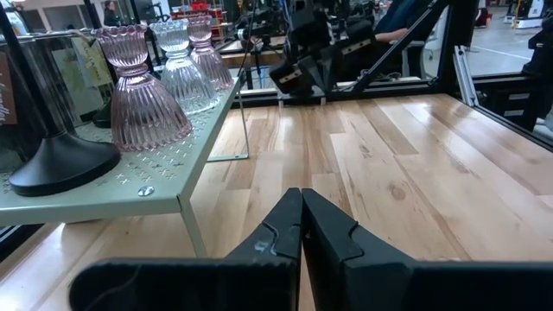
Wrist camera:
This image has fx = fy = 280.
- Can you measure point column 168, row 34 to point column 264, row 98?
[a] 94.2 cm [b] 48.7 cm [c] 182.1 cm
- [b]
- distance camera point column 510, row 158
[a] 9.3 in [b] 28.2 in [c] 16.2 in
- [c]
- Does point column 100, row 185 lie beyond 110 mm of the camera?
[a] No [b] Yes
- [b]
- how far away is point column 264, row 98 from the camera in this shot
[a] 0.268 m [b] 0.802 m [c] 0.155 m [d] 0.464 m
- [b]
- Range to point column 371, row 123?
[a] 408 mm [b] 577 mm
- [b]
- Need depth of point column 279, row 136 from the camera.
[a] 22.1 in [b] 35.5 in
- [a]
